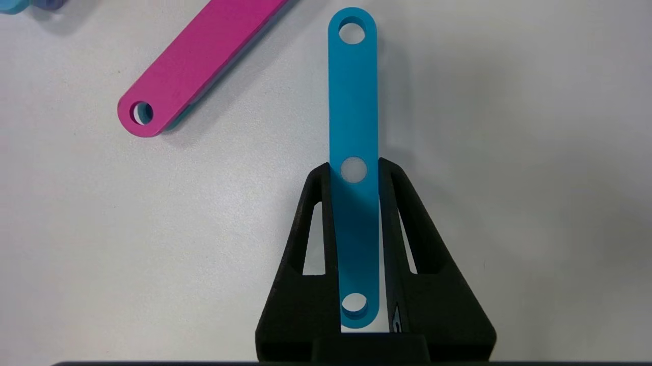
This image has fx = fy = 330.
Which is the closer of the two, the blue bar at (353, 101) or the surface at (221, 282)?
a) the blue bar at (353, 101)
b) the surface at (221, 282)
a
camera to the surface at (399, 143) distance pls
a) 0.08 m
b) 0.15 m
b
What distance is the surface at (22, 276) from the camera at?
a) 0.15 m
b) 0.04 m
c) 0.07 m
a
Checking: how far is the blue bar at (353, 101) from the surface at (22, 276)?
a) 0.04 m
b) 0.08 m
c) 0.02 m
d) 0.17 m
d
